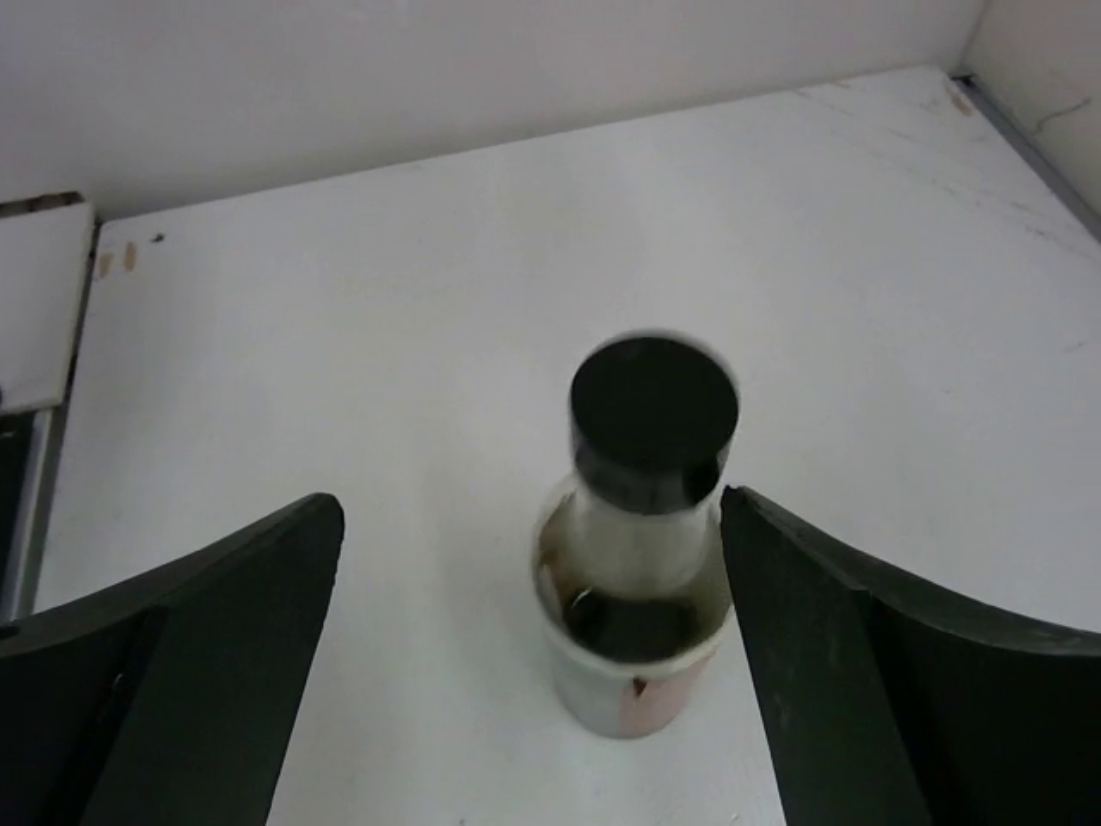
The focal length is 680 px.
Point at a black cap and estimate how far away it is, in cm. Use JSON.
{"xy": [651, 400], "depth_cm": 12.3}
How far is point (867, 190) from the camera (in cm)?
49.5
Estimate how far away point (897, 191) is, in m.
0.49
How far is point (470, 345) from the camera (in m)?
0.44
